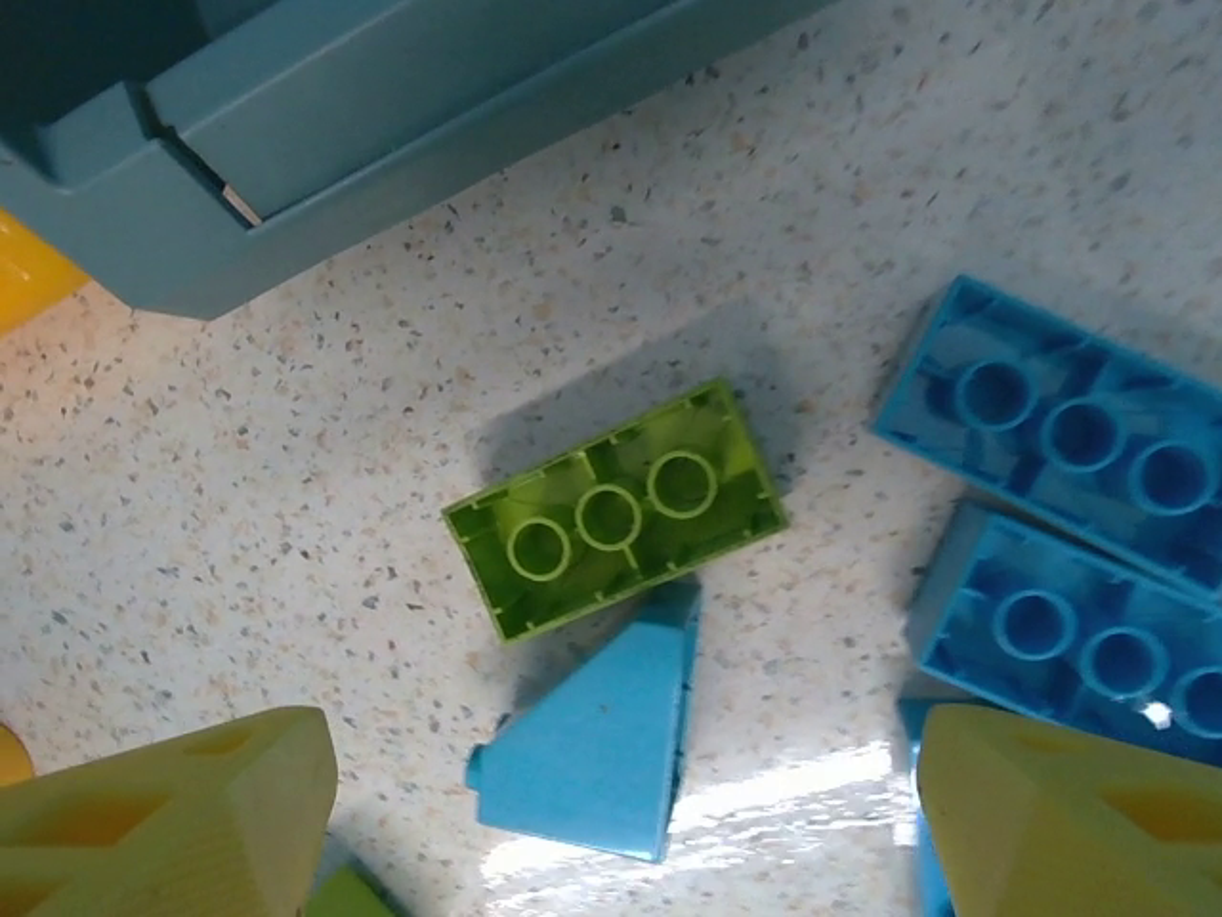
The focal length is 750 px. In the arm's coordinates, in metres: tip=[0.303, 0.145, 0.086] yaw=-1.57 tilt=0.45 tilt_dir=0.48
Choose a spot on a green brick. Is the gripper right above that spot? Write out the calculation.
Green brick: at (669, 491)
Going straight down, the gripper lands at: (677, 638)
Offset right in the picture ≈ -0.004 m
Offset up in the picture ≈ 0.026 m
Picture right, in the arm's axes = (cos(yaw), sin(yaw)) = (cos(-1.57), sin(-1.57)) = (0.001, -1.000)
Picture up, in the arm's axes = (-sin(yaw), cos(yaw)) = (1.000, 0.001)
Move = offset right · picture right + offset up · picture up = -0.004 · (0.001, -1.000) + 0.026 · (1.000, 0.001) = (0.026, 0.004) m
Goal = tip + move = (0.303, 0.145) + (0.026, 0.004) = (0.329, 0.149) m
Length of the move = √(0.026² + 0.004²) = 0.026 m
Lined up (within 0.02 m)? 0.026 ≥ 0.02, so no
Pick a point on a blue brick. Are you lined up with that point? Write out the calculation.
Blue brick: at (1062, 421)
Going straight down, the gripper lands at: (677, 638)
Offset right in the picture ≈ 0.068 m
Offset up in the picture ≈ 0.039 m
Picture right, in the arm's axes = (cos(yaw), sin(yaw)) = (cos(-1.57), sin(-1.57)) = (0.001, -1.000)
Picture up, in the arm's axes = (-sin(yaw), cos(yaw)) = (1.000, 0.001)
Move = offset right · picture right + offset up · picture up = 0.068 · (0.001, -1.000) + 0.039 · (1.000, 0.001) = (0.039, -0.068) m
Goal = tip + move = (0.303, 0.145) + (0.039, -0.068) = (0.342, 0.077) m
Length of the move = √(0.039² + (-0.068)²) = 0.078 m
Lined up (within 0.02 m)? 0.078 ≥ 0.02, so no
